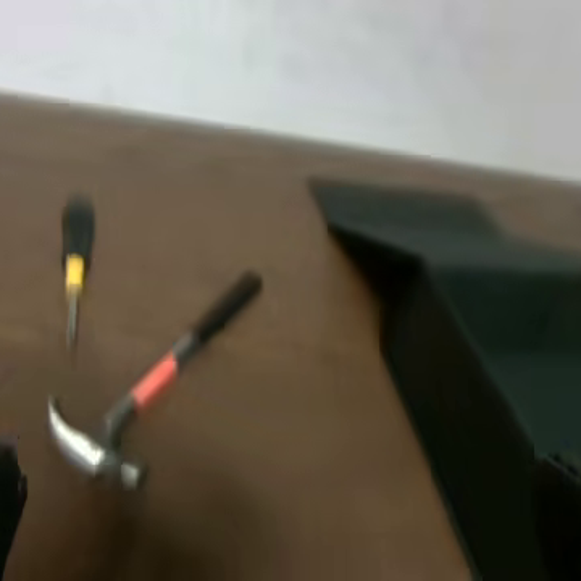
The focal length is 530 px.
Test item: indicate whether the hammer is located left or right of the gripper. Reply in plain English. I'd say left.
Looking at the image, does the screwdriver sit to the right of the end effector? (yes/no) no
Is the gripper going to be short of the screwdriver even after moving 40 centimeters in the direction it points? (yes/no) no
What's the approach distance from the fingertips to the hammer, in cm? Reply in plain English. 12.1 centimeters along the approach axis.
